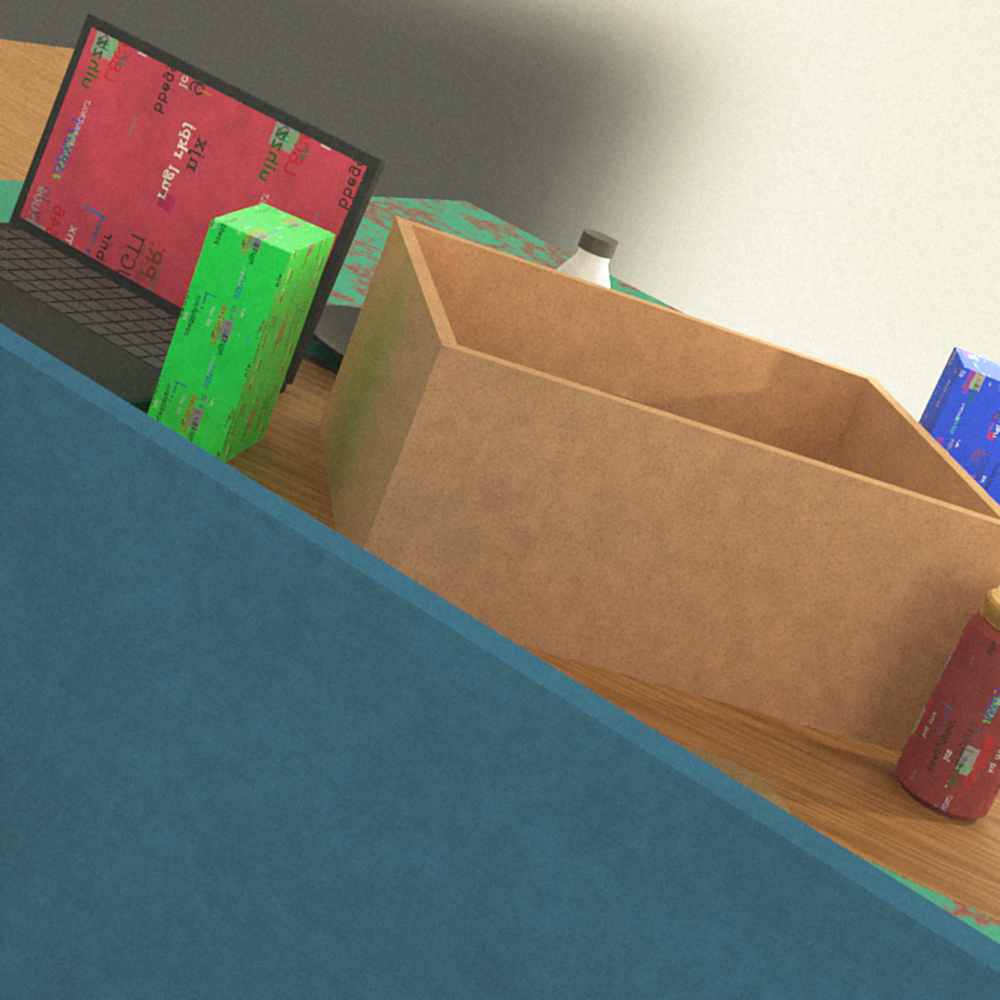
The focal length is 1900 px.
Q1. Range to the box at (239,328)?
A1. About 1.24 metres from the camera.

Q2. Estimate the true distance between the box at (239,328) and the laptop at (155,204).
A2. Roughly 0.31 metres.

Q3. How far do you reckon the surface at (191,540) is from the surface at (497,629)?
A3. ~0.43 metres

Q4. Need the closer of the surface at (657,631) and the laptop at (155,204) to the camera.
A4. The surface at (657,631) is closest.

